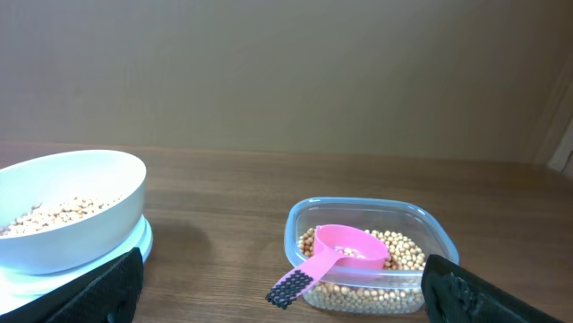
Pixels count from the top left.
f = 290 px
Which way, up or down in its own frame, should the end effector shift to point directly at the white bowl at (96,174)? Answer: down
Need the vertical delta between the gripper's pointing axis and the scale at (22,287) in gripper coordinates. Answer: 140mm down
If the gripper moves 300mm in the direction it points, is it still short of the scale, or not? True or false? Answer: false
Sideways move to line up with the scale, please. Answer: 235mm to the left
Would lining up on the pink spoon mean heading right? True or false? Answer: true
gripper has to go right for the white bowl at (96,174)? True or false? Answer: false
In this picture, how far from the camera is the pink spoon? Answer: 323mm
